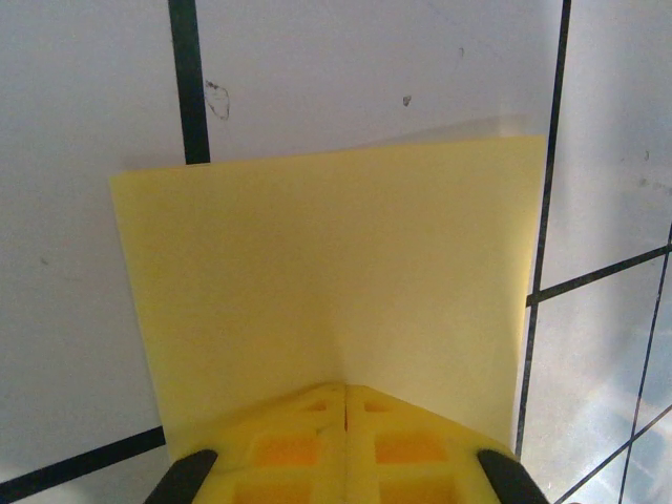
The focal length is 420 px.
quick check: the small dark scuff left or right of the tool tip
A) right B) left
B)

